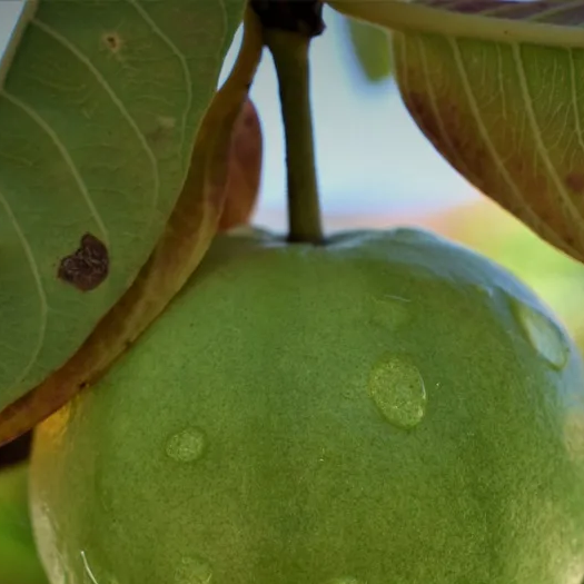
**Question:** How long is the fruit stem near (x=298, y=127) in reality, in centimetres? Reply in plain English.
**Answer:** In real life, the fruit stem near (x=298, y=127) is about 2.2 cm long.

